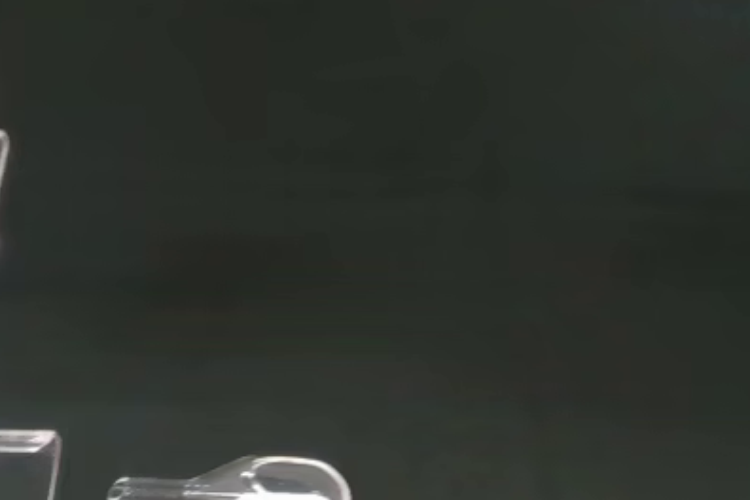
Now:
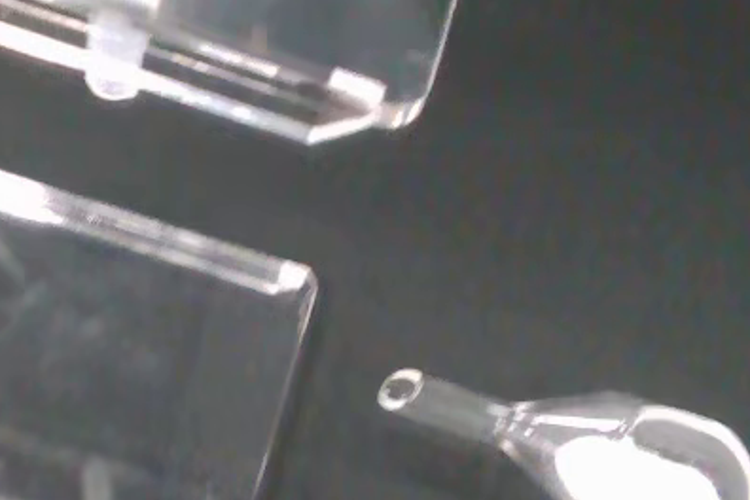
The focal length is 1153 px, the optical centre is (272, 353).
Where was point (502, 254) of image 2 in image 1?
[179, 396]
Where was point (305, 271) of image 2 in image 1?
[51, 433]
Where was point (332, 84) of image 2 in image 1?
out of view
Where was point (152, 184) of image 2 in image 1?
out of view
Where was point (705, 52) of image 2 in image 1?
[289, 256]
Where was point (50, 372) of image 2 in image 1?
out of view
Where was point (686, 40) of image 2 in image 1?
[276, 252]
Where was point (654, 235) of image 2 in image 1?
[272, 365]
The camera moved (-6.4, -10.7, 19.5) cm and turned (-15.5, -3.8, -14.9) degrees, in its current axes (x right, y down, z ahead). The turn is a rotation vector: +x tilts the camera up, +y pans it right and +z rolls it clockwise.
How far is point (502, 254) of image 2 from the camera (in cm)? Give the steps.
In image 1: (179, 396)
Lens distortion: small
Corrected for the turn = (179, 396) rotated by (15.5, 3.8, 14.9) degrees = (287, 67)
Shift in x = 287 - 502 = -215 px
Pixels from centre = 287 - 272 = 15 px
Depth = (focal length × move right - pixels from centre × move ahead) / shift = (1153 × (-6.4) - 15 × 19.5) / (-215) = (-7379.2 - 292.5) / (-215) = -7671.7 / (-215) = 35.7 cm
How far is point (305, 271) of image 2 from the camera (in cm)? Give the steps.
In image 1: (51, 433)
Lens distortion: small
Corrected for the turn = (51, 433) rotated by (15.5, 3.8, 14.9) degrees = (152, 71)
Shift in y = 71 - 271 = -200 px
Pixels from centre = 71 - 353 = -282 px
Depth = (focal length × move down - pixels from centre × move ahead) / shift = (1153 × (-10.7) - (-282) × 19.5) / (-200) = (-12337.1 - (-5499)) / (-200) = -6838.1 / (-200) = 34.2 cm
